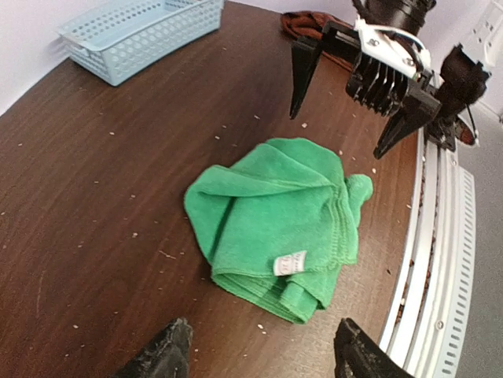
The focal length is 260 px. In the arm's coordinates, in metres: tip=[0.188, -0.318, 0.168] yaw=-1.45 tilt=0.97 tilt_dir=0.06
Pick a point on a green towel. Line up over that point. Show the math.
Green towel: pixel (285, 201)
Going straight down, the gripper lands at: (244, 337)
Gap right in the picture ≈ 0.035 m
Gap up in the picture ≈ 0.128 m
Picture right, in the arm's axes = (cos(yaw), sin(yaw)) = (cos(-1.45), sin(-1.45)) = (0.121, -0.993)
Picture up, in the arm's axes = (-sin(yaw), cos(yaw)) = (0.993, 0.121)
Move = gap right · picture right + gap up · picture up = 0.035 · (0.121, -0.993) + 0.128 · (0.993, 0.121) = (0.131, -0.019) m
New position = tip + move = (0.188, -0.318) + (0.131, -0.019) = (0.319, -0.337) m
Distance to move = √(0.131² + (-0.019)²) = 0.132 m
Lined up already (within 0.02 m)? 0.132 ≥ 0.02, so no
